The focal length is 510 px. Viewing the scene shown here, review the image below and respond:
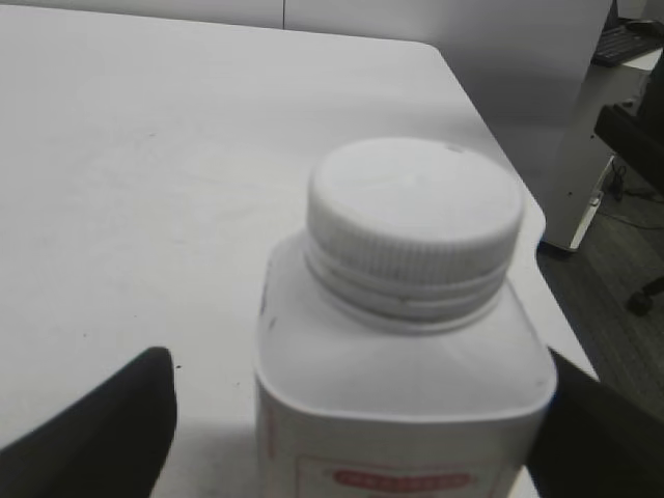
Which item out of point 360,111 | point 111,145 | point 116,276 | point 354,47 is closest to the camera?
point 116,276

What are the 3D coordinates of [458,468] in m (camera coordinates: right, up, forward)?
(0.021, -0.039, 0.085)

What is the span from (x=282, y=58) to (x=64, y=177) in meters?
0.278

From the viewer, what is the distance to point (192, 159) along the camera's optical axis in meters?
0.317

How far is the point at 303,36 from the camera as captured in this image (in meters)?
0.571

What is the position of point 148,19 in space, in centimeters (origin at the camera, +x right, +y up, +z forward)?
(-19.5, 22.7, 54.8)

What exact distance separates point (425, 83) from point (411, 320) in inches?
18.05

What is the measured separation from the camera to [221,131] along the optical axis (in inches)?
13.91

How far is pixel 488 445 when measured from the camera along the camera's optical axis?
8.3 cm

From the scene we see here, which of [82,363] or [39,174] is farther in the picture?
[39,174]

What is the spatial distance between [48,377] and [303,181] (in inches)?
7.01

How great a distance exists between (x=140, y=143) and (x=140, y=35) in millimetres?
233

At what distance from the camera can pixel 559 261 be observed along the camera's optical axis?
1281mm

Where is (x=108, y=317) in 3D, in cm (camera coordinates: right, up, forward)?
(-8.9, -3.4, 20.4)

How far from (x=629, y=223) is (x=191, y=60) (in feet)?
4.630

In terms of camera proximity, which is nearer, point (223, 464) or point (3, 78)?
point (223, 464)

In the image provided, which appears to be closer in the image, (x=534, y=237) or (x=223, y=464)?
(x=223, y=464)

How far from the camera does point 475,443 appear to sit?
82 millimetres

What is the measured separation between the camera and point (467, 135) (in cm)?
41.4

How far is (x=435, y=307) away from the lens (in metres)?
0.077

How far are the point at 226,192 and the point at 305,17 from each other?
0.380 m

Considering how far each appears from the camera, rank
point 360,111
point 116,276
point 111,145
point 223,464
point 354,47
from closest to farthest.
point 223,464 < point 116,276 < point 111,145 < point 360,111 < point 354,47

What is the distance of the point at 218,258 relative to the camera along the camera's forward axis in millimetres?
242
